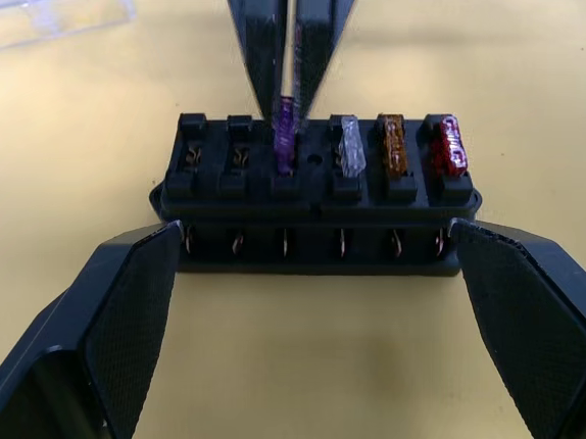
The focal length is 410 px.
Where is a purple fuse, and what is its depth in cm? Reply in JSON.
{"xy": [285, 138], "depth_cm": 11.9}
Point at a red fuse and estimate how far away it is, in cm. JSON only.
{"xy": [448, 153], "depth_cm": 11.8}
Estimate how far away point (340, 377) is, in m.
0.11
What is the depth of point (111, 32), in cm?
22.2
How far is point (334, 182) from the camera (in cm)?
11.7
